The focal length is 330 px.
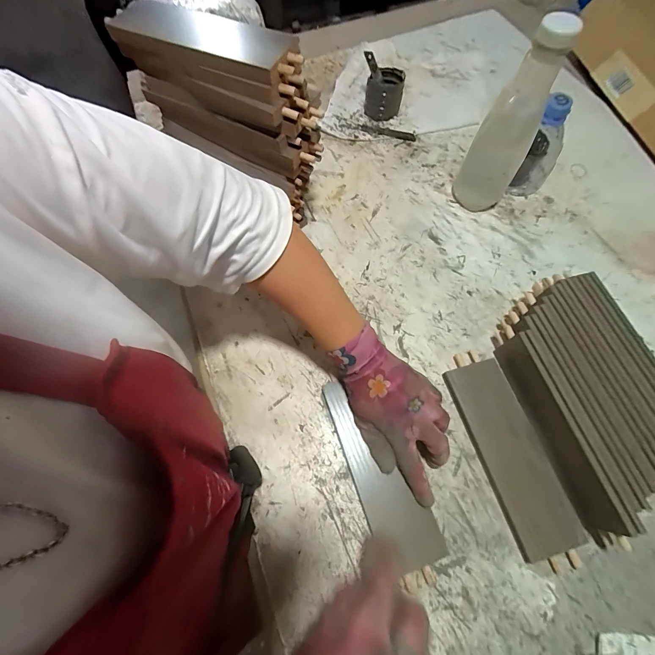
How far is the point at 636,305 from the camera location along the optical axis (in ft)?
1.457

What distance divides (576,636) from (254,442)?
0.366 meters

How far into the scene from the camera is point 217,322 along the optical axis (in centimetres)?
45.0

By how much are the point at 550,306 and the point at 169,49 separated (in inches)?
20.20

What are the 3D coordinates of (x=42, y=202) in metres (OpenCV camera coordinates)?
(-0.147, -0.064, 0.168)

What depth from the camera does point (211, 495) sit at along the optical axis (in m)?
0.211

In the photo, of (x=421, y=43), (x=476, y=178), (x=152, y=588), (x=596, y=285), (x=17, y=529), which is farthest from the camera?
(x=421, y=43)

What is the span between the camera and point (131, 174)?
0.201 metres

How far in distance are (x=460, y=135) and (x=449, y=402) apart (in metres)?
0.496

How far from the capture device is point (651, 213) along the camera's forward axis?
0.495 m

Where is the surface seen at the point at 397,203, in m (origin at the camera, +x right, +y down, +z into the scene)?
(0.113, -0.202, 0.531)

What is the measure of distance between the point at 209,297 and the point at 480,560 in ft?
1.473

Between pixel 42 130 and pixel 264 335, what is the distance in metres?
0.300

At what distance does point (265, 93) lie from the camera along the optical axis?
343mm

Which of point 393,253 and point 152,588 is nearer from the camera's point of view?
point 152,588

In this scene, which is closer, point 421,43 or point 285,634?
point 285,634

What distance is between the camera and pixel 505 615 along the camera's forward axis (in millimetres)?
316

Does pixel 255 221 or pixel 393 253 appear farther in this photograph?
pixel 393 253

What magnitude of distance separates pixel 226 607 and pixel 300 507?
0.104 m

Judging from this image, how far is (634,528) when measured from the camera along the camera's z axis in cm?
28.8

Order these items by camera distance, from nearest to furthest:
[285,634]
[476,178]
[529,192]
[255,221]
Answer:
[255,221]
[285,634]
[476,178]
[529,192]

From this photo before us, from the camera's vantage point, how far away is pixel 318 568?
0.332 metres

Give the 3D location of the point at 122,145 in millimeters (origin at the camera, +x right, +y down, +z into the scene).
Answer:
(-127, -112, 201)
